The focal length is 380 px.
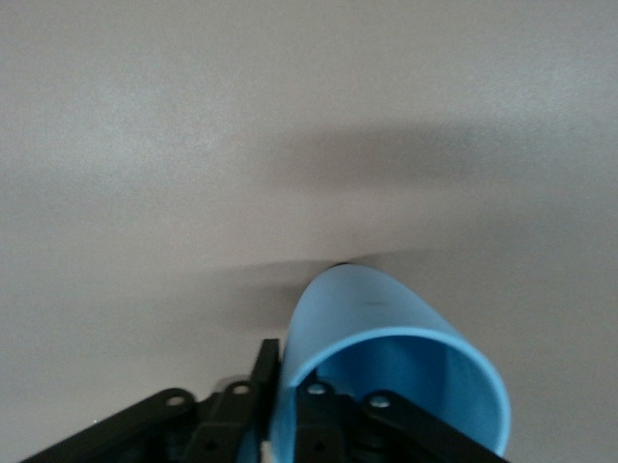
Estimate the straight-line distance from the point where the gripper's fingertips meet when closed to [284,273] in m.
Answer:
0.06

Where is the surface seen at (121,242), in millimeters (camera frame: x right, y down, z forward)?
(-103, 4, 201)

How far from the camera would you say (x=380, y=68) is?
18.5 centimetres

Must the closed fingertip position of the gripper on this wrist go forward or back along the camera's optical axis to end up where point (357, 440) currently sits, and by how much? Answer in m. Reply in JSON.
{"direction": "back", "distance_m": 0.056}

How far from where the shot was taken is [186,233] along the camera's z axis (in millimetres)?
201

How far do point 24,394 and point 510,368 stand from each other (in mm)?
293

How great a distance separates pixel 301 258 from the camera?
0.21m

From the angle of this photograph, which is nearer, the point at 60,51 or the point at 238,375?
the point at 60,51

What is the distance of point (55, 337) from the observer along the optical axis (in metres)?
0.21

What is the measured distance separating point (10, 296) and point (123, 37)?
6.04 inches

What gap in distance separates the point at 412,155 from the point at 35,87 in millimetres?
191

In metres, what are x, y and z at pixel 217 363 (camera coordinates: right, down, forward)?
(-0.056, 0.075, 0.220)

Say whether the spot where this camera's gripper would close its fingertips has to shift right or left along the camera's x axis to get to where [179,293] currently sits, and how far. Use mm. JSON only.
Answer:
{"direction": "left", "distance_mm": 64}

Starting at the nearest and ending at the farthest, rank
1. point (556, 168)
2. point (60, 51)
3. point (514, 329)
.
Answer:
point (60, 51) → point (556, 168) → point (514, 329)

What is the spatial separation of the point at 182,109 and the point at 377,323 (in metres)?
0.14

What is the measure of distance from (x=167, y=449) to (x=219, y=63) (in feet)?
0.54

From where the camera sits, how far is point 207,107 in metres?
0.19

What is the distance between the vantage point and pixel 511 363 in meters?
0.23

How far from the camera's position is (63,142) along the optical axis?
0.617ft

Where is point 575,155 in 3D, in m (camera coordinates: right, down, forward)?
(0.141, -0.043, 0.198)

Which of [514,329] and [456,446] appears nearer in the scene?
[456,446]

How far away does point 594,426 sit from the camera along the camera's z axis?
240 millimetres

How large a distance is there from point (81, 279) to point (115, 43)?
124mm

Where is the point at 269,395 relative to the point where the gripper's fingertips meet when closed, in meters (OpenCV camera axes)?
(-0.005, -0.006, -0.033)

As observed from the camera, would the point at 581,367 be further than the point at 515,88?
Yes

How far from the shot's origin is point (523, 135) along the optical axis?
0.639ft

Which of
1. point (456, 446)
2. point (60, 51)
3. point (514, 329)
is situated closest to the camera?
point (456, 446)
